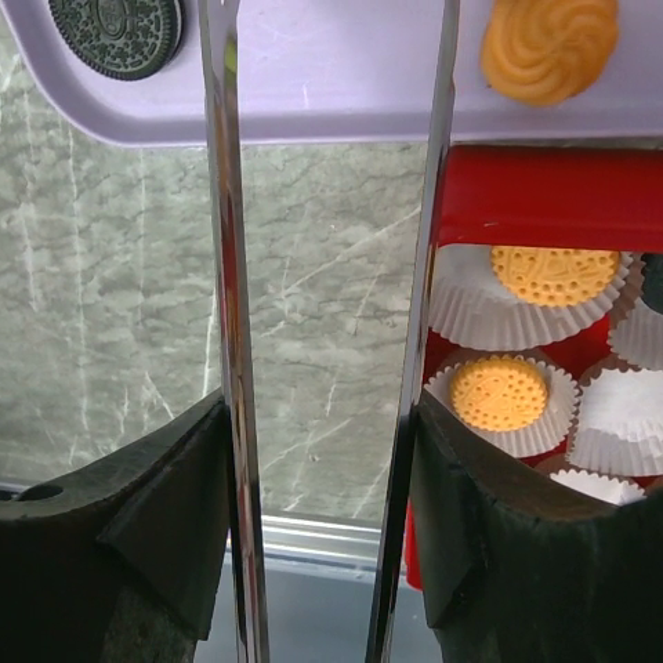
### Say the depth of the orange cookie at (499, 392).
approx. 27.1 cm

### how far ahead along the gripper direction is the black cookie at (127, 40)
approx. 11.6 cm

### Left or right: where is the orange cookie at (499, 392) relative to the jaws?
right

### How far does the camera sit from the orange swirl at (547, 49)?
approx. 16.8 cm

### Align with the black cookie at (127, 40): left or right?
left

